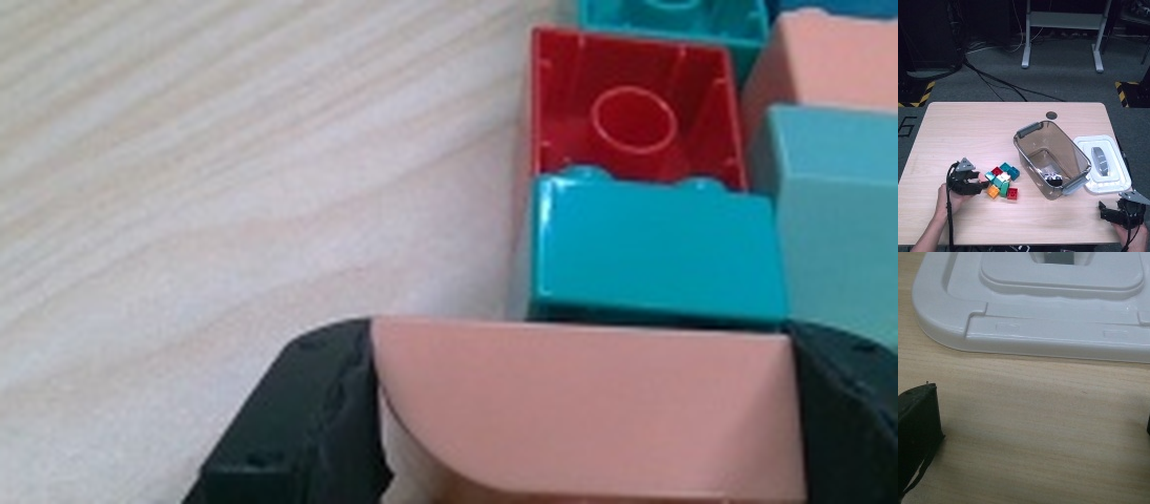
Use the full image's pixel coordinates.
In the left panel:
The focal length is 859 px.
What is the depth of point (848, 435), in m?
0.078
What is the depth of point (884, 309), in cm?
12.0
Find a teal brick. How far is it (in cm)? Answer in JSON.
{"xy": [652, 245], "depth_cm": 9.5}
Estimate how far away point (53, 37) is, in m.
0.154
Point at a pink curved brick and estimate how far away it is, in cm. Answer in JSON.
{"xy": [588, 415], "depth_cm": 8.5}
